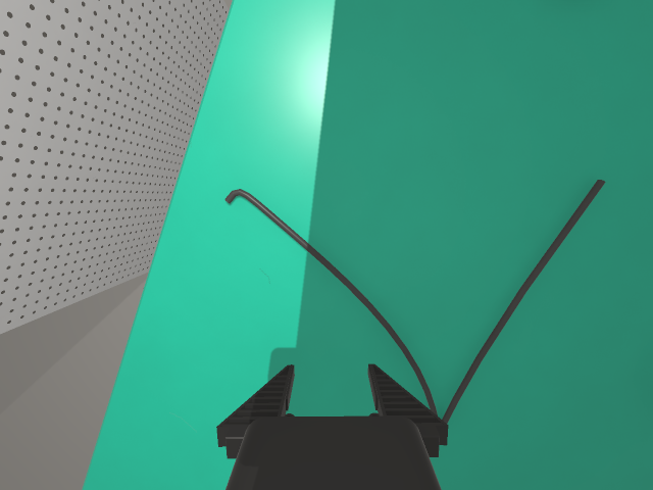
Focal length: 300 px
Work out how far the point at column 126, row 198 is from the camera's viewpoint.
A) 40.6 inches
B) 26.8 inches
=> B) 26.8 inches
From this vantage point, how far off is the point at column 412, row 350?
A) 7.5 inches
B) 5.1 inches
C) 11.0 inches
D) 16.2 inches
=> A) 7.5 inches
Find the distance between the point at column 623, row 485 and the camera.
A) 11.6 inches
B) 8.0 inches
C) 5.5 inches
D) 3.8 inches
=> B) 8.0 inches
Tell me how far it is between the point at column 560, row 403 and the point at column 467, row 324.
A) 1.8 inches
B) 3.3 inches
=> B) 3.3 inches
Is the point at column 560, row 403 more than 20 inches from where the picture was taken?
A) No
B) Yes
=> A) No
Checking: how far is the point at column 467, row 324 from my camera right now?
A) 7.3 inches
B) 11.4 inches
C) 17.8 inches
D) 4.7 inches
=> A) 7.3 inches
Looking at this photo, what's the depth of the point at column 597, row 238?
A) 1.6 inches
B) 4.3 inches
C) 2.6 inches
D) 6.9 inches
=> D) 6.9 inches
